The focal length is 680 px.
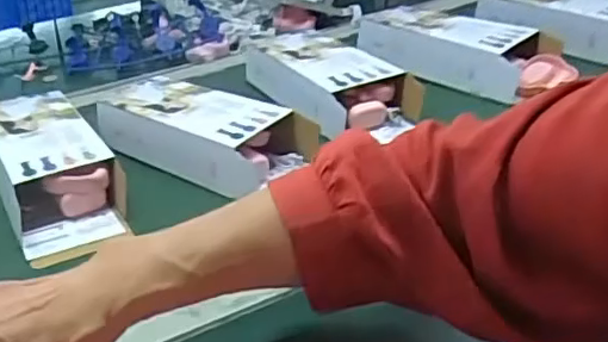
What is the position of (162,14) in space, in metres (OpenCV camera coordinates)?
(-0.207, -0.227, 0.991)

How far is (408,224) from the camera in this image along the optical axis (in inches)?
15.34

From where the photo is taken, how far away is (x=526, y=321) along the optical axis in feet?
1.322

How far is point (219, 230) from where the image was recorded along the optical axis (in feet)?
1.280

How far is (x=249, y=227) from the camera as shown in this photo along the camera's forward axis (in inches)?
15.44

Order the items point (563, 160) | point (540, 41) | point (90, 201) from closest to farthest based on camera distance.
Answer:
point (563, 160)
point (90, 201)
point (540, 41)

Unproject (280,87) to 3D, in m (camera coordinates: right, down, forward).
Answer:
(-0.029, -0.094, 0.791)

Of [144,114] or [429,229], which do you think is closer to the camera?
[429,229]

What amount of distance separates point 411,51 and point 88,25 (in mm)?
511

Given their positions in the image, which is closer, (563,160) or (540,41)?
(563,160)

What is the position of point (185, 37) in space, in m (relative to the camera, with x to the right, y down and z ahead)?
(-0.167, -0.185, 0.950)

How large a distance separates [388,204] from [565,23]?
641mm

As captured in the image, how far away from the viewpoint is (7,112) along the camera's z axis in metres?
0.674

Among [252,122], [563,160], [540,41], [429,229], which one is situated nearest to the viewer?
[563,160]

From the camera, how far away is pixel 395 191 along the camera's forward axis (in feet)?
1.298

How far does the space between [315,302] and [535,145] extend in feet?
0.516

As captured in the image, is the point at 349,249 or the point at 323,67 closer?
the point at 349,249

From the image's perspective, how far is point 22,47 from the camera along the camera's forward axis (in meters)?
0.972

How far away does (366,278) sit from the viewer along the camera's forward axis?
40.7cm

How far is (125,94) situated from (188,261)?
0.380m

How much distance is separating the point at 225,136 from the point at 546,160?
356 mm

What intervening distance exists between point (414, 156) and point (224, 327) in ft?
0.599

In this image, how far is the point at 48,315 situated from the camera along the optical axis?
0.346 metres
